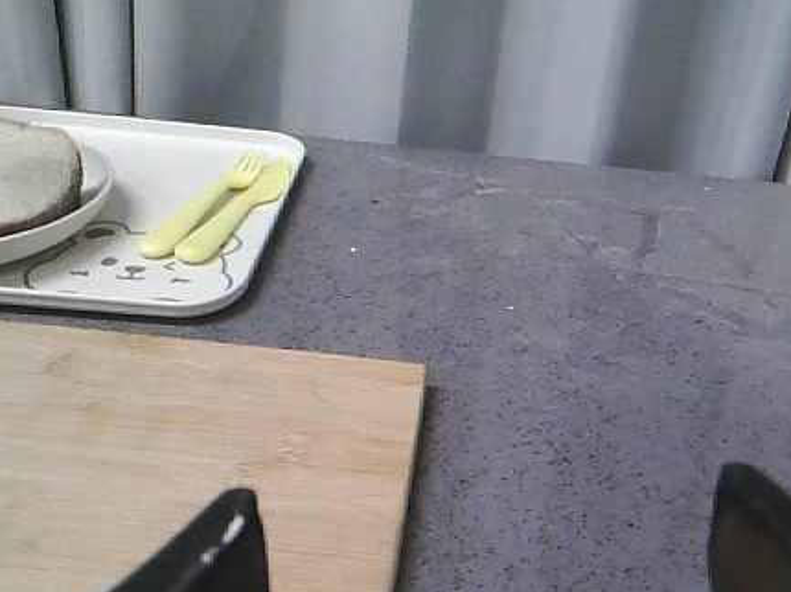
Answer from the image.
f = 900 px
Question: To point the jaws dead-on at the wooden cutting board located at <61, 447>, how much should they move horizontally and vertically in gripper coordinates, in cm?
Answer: The sideways and vertical offset from the gripper's axis to the wooden cutting board located at <61, 447> is 18.0 cm left and 12.4 cm down.

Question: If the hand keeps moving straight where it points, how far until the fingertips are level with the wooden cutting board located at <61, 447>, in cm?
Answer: 23.9 cm forward.

